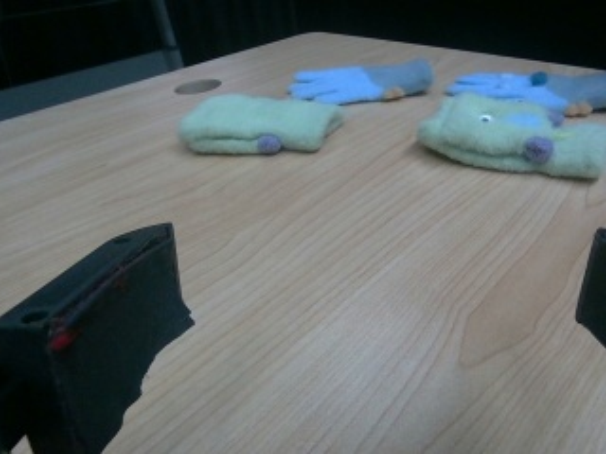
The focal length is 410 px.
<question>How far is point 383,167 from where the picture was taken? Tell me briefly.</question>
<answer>Around 10.4 inches.</answer>
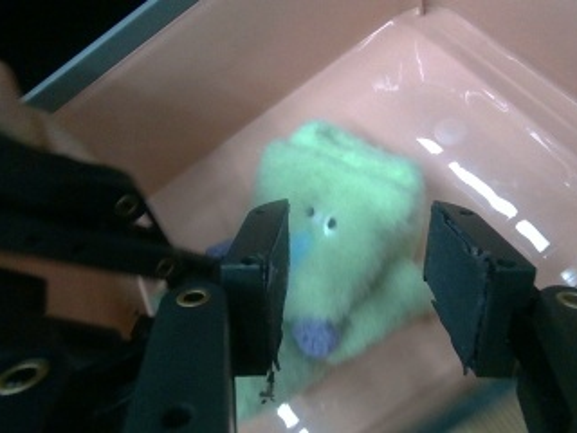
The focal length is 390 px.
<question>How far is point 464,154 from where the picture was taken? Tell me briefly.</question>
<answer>Around 7.2 inches.</answer>
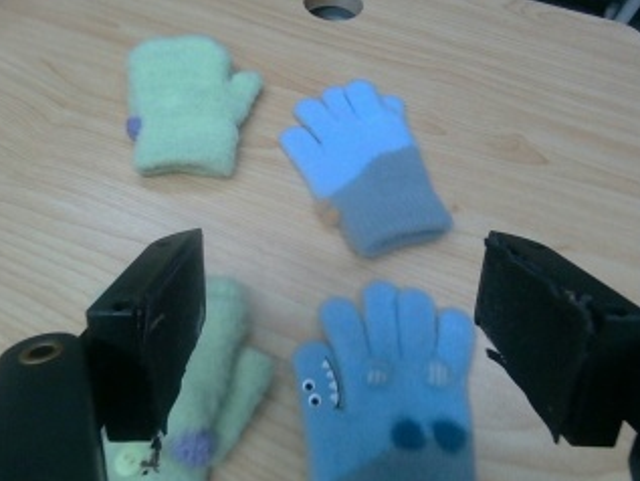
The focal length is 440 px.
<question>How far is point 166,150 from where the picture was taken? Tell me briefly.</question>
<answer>Around 9.8 inches.</answer>
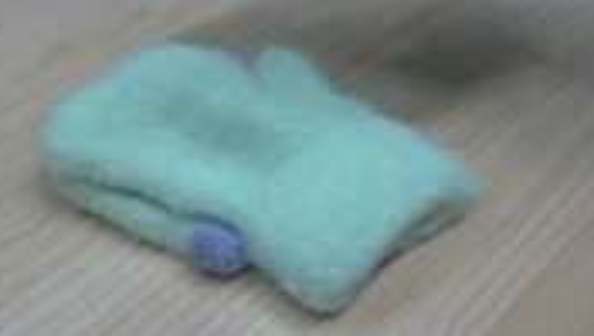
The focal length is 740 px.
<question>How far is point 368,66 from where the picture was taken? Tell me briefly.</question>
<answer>Around 10.8 inches.</answer>
